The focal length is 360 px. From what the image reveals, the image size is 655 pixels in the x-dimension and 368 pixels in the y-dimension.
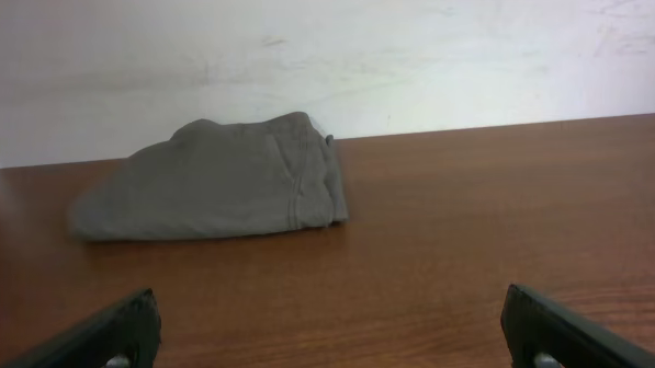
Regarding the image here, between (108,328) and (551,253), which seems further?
(551,253)

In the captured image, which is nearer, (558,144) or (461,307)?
(461,307)

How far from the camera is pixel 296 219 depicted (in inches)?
15.46

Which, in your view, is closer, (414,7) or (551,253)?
(551,253)

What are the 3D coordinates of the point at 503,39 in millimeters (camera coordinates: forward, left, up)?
(568, -286, 235)

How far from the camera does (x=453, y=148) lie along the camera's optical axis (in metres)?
0.575

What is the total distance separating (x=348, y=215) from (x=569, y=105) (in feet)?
1.664

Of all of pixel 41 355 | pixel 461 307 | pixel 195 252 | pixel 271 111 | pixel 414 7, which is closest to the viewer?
pixel 41 355

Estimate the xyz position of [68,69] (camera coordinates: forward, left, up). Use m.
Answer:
(0.552, 0.402, 0.178)

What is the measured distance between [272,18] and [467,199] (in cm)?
38.5

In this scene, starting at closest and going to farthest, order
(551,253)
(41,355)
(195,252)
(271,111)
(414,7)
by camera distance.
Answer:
(41,355) → (551,253) → (195,252) → (414,7) → (271,111)

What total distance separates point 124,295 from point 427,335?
11.11 inches

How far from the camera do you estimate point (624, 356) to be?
58 mm

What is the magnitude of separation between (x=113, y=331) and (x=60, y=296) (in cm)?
35.5

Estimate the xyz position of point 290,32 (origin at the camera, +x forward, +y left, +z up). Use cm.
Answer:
(54.5, 5.7, 23.4)

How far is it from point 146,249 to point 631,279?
488 mm

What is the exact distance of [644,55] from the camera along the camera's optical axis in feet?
1.951

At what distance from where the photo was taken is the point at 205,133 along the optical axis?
543 millimetres

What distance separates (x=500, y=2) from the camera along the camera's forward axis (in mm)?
540

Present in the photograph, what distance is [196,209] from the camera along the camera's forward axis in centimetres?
40.6

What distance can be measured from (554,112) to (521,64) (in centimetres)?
12.2

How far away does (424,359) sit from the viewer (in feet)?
0.874

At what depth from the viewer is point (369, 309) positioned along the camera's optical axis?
0.310 metres
